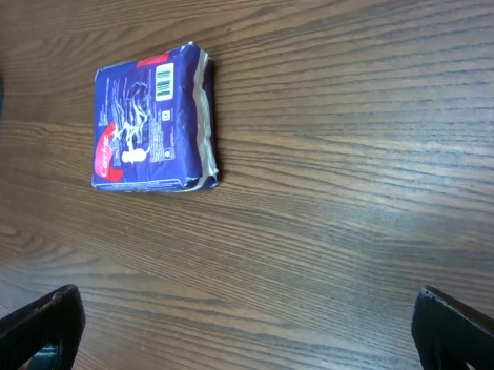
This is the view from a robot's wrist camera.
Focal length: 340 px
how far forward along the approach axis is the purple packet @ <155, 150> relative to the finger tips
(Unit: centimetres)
Approx. 21.4 centimetres.
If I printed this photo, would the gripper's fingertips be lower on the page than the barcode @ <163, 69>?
Yes.
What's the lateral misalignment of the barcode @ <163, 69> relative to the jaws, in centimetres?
Left by 7.5 centimetres.
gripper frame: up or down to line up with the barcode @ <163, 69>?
Up.
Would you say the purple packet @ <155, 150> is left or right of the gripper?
Left.
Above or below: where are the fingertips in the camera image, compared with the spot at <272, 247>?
Below.
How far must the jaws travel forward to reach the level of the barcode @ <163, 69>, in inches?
Approx. 9.6 inches.
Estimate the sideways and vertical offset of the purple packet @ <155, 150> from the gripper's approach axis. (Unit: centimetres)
Left by 8.2 centimetres and down by 3.2 centimetres.
